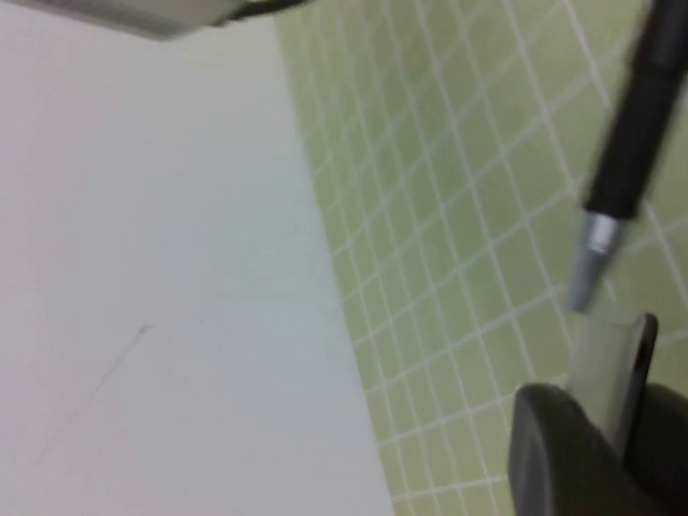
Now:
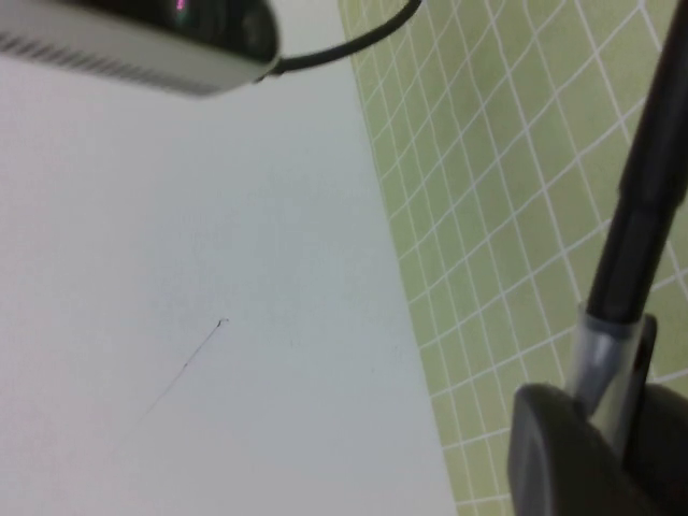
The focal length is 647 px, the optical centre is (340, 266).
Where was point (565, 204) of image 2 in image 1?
[492, 198]
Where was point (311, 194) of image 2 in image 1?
[242, 189]
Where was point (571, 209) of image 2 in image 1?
[497, 202]
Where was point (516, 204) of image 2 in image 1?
[445, 199]
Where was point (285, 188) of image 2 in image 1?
[215, 183]
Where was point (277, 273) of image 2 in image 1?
[207, 271]
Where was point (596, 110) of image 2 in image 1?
[519, 104]
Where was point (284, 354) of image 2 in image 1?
[214, 354]
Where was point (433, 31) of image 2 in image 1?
[363, 25]
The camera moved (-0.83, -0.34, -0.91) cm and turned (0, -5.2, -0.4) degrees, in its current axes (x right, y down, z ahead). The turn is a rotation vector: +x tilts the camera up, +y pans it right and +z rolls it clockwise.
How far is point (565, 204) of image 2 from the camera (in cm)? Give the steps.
In image 1: (492, 198)
Lens distortion: small
With the camera's turn undone = (492, 198) rotated by (0, 5.2, 0.4) degrees = (556, 198)
Parallax in x = 556 − 565 = -9 px, too small to triangulate
Depth by eye ≈ 42.3 cm
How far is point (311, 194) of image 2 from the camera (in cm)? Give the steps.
In image 1: (242, 189)
Lens distortion: small
With the camera's turn undone = (242, 189) rotated by (0, 5.2, 0.4) degrees = (302, 189)
Parallax in x = 302 − 311 = -9 px, too small to triangulate
Depth by eye ≈ 69.5 cm
